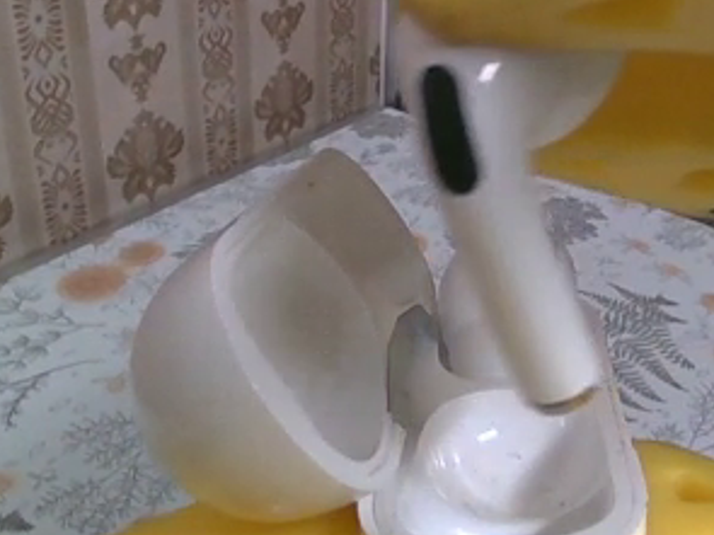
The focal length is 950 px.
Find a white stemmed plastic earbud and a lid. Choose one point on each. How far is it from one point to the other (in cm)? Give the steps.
White stemmed plastic earbud: pixel (485, 105), depth: about 5.7 cm
Lid: pixel (260, 344), depth: about 6.1 cm
Difference in the image plane: about 2.1 cm
Depth difference = 6.1 - 5.7 = 0.4 cm
Distance = sqrt(difference in the image plane^2 + depth difference^2) = sqrt(2.1^2 + 0.4^2) = 2.1 cm
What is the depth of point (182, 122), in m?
0.722
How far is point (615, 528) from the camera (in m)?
0.063
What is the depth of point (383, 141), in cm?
80.7
